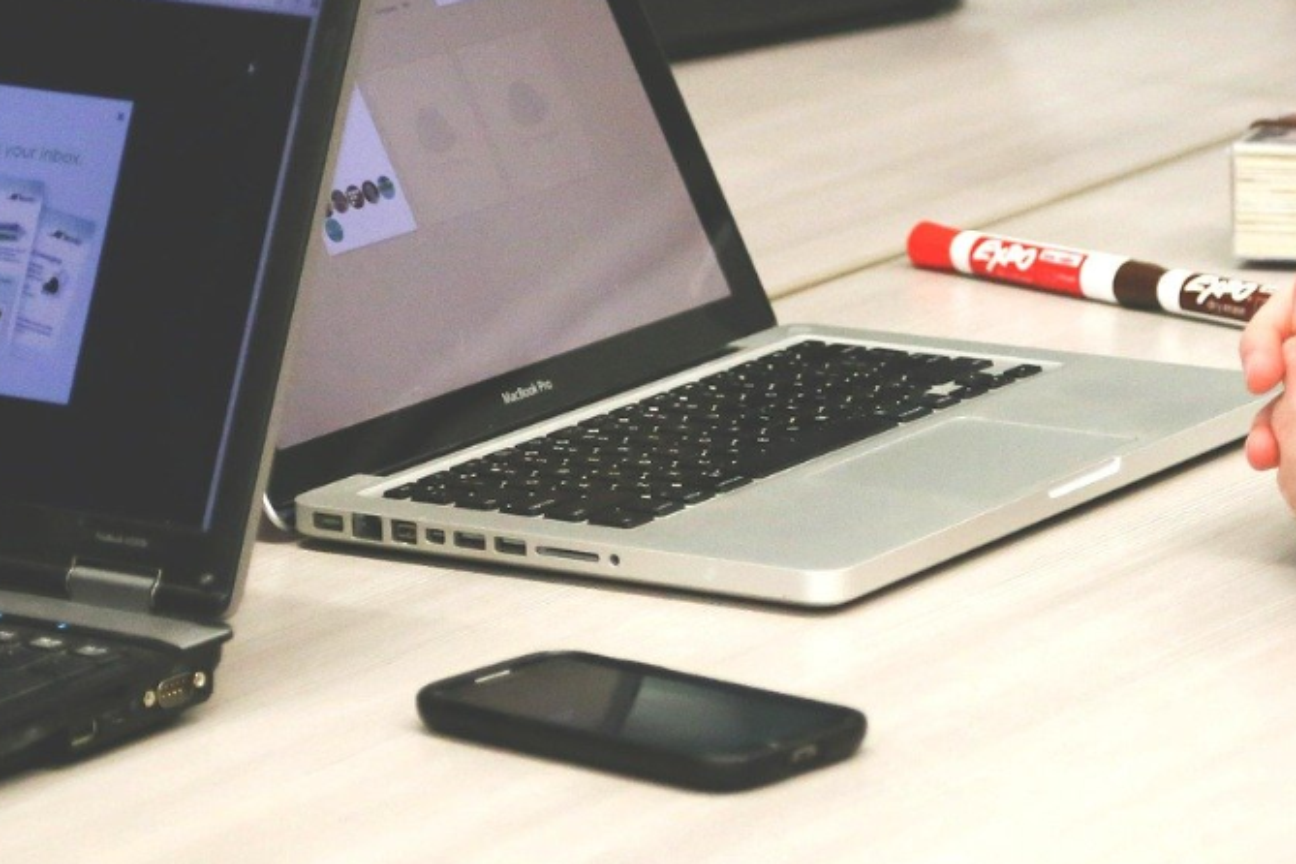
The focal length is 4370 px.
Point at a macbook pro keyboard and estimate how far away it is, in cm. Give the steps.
Location: (713, 434)
Edge pixels: (388, 493), (1031, 363)
Apparent span = sqrt((1031 - 388)**2 + (493 - 363)**2) = 656 px
Actual span ~ 20.2 cm
Depth = focal length * actual span / apparent span = 4370 * 20.2 / 656 = 134.6 cm
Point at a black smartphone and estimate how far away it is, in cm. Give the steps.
Location: (646, 717)
Edge pixels: (421, 694), (857, 746)
Apparent span = sqrt((857 - 421)**2 + (746 - 694)**2) = 439 px
Actual span ~ 11.3 cm
Depth = focal length * actual span / apparent span = 4370 * 11.3 / 439 = 112.5 cm
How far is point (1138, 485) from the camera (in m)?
1.315
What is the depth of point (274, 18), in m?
1.195
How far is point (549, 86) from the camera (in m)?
1.474
